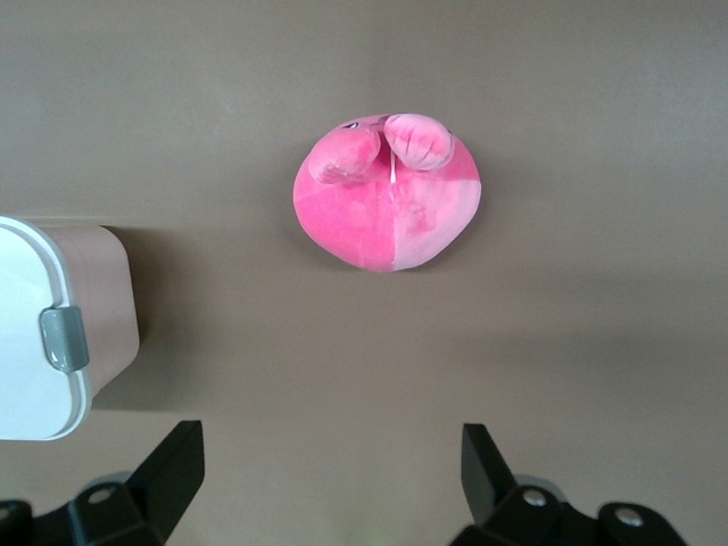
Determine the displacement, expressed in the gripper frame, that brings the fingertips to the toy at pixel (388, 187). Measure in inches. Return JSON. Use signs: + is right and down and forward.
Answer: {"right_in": 1.2, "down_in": -4.3, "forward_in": 8.9}
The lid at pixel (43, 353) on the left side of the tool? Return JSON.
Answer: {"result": true}
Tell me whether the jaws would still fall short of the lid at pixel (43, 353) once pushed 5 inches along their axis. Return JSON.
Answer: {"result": true}
